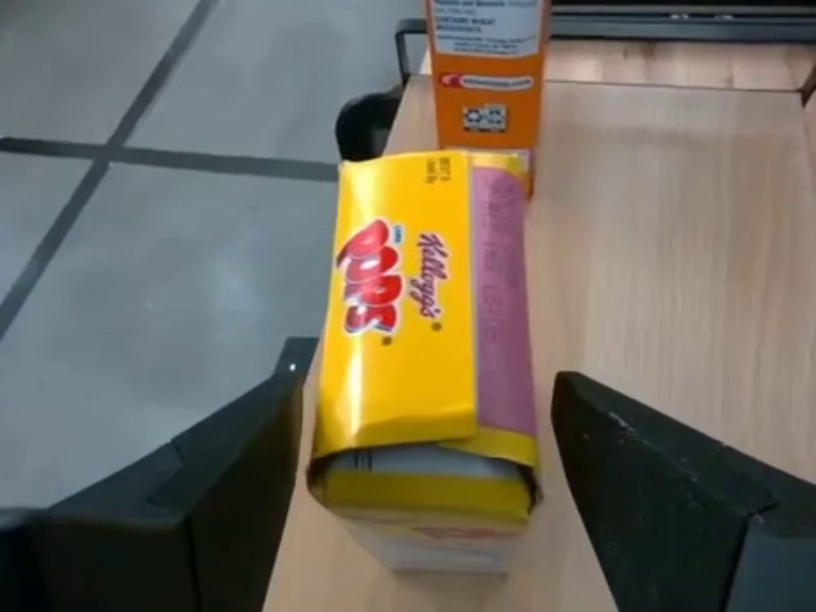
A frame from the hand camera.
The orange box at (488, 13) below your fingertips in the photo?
Nope.
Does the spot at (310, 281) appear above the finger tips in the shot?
Yep.
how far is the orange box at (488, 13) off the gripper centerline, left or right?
Just about 24 mm to the right.
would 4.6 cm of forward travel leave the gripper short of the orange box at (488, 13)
yep
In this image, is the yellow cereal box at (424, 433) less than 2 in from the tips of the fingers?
yep
